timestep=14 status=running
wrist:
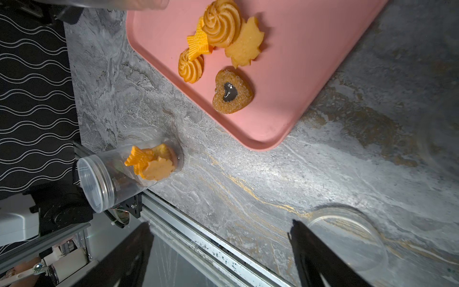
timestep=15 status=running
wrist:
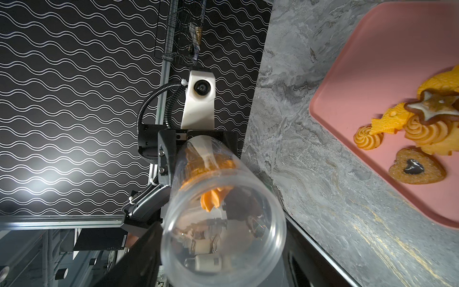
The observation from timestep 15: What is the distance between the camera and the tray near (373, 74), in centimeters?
29.4 cm
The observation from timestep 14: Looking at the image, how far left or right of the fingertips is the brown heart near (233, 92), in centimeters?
1.1 cm right
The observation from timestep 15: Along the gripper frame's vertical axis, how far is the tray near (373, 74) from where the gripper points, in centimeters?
5.7 cm up
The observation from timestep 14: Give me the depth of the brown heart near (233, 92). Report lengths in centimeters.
18.3 cm
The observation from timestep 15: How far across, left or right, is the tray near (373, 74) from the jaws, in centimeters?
27.4 cm right
